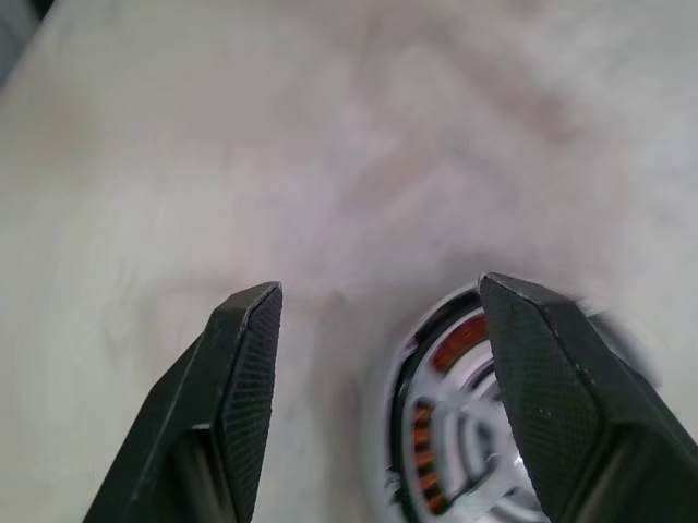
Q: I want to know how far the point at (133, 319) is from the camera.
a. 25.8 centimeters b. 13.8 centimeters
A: b. 13.8 centimeters
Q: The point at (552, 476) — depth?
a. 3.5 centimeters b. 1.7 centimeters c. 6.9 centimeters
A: c. 6.9 centimeters
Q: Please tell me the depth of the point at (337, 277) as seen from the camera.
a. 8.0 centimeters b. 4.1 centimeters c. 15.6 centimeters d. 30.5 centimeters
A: c. 15.6 centimeters
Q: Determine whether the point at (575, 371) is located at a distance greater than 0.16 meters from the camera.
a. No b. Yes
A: a. No
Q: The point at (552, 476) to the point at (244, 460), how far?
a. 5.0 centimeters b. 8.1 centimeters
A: a. 5.0 centimeters
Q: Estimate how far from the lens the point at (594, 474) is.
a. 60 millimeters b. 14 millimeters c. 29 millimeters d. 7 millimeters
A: a. 60 millimeters
